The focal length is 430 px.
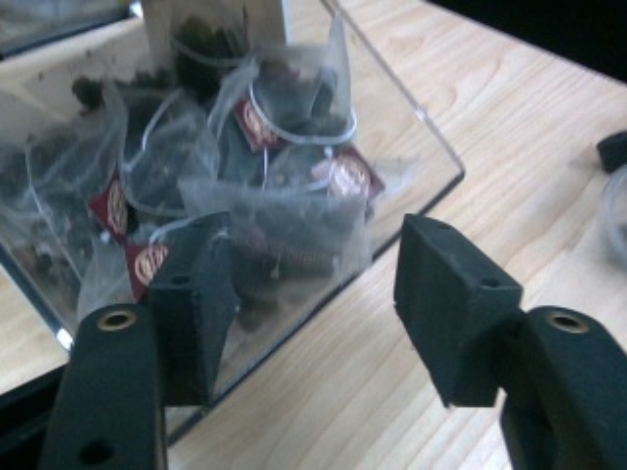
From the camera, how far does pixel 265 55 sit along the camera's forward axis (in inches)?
5.92

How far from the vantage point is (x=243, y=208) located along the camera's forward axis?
0.13 metres

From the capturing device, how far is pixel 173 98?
0.457ft

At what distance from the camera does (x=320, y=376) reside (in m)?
0.18

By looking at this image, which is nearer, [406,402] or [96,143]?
[96,143]

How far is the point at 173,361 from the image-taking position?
7.5cm

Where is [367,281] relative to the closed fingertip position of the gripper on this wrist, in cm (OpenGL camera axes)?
(2.5, -1.6, -9.6)

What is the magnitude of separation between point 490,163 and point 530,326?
0.22 meters

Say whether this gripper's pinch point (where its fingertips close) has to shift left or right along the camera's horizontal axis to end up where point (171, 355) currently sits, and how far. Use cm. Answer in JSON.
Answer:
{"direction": "left", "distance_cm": 2.6}

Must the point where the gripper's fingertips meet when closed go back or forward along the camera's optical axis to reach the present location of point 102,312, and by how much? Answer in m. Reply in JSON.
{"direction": "back", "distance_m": 0.043}

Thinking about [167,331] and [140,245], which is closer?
[167,331]

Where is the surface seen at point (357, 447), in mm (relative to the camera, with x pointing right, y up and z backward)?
(16, -80, -162)

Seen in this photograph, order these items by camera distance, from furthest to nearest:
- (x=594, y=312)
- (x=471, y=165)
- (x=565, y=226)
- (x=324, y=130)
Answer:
(x=471, y=165) > (x=565, y=226) > (x=594, y=312) > (x=324, y=130)

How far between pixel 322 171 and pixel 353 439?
0.10 metres

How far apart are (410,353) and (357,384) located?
0.092ft

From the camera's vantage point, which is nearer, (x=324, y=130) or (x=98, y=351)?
(x=98, y=351)

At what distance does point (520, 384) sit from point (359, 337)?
11.7cm

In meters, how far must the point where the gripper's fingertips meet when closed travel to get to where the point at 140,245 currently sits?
0.05

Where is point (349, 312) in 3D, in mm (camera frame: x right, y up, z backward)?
(16, -36, -197)

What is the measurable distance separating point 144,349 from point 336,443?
122 millimetres

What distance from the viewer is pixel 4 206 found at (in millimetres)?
113

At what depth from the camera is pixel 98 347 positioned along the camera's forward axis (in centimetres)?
6.2

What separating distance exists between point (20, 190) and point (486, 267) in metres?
0.12

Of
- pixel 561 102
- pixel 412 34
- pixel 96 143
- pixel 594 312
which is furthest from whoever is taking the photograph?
pixel 412 34

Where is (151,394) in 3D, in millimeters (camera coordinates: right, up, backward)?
(-21, -21, -54)

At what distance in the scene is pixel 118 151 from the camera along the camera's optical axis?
0.398 ft

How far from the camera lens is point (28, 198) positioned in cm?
11.5
